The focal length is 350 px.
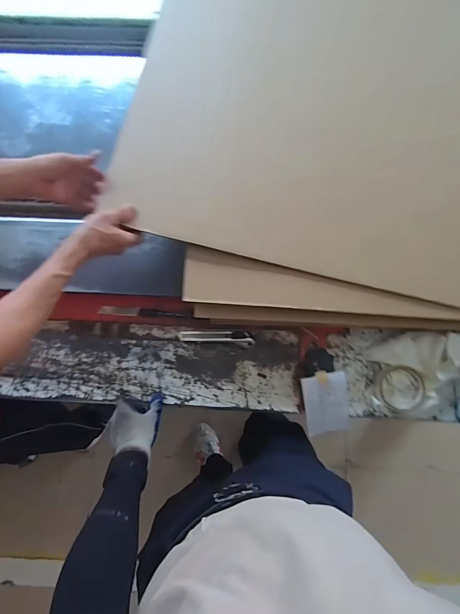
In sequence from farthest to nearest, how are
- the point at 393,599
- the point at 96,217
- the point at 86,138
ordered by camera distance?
1. the point at 86,138
2. the point at 96,217
3. the point at 393,599

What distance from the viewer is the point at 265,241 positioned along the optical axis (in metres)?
0.623

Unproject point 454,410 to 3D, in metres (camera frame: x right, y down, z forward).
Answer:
(0.386, 0.182, 0.612)

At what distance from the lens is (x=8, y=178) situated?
49.7cm

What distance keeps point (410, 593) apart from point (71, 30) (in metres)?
1.040

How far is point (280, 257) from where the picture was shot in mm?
622

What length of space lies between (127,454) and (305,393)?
319 millimetres

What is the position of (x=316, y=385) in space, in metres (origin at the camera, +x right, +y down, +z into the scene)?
(0.150, 0.140, 0.609)

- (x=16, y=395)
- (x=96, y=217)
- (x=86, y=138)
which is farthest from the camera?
(x=86, y=138)

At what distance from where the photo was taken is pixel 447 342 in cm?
62.2

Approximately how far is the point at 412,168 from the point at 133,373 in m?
0.534

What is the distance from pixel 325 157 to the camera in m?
0.580

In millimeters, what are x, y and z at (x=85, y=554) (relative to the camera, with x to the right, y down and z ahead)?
(-164, 280, 356)

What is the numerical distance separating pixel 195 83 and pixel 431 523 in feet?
4.297

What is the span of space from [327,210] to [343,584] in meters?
0.499

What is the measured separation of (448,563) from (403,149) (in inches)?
46.47

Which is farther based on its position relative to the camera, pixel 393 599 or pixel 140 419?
pixel 140 419

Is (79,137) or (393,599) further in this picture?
(79,137)

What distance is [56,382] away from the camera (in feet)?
1.960

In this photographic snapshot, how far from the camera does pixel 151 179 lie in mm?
591

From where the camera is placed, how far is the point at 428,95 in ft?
1.611

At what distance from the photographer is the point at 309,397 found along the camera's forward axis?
0.615 m

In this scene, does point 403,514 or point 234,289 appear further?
point 403,514
